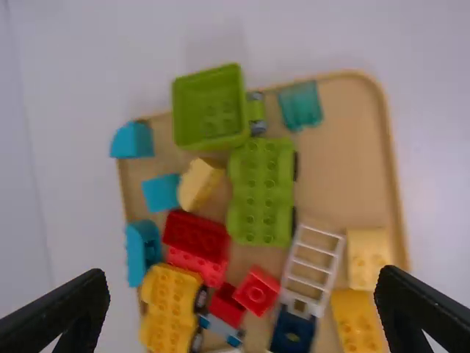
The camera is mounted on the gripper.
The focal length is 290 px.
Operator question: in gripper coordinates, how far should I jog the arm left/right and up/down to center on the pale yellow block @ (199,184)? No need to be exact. left 38 millimetres / down 46 millimetres
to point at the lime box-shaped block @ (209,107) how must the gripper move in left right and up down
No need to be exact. left 29 millimetres / up 17 millimetres
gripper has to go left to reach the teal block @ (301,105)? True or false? false
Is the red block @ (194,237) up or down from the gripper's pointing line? down
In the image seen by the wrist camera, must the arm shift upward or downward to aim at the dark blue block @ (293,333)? down
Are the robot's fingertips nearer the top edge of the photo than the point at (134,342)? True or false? true
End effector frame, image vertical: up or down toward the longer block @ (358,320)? down
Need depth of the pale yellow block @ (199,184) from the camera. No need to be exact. roughly 259 millimetres
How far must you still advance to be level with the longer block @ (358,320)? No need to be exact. roughly 93 millimetres
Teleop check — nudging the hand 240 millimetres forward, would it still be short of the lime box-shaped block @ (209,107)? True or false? false
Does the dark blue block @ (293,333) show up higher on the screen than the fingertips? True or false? false
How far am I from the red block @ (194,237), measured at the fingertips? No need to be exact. roughly 184 millimetres
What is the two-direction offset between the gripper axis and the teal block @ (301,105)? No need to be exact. right 51 millimetres / up 21 millimetres
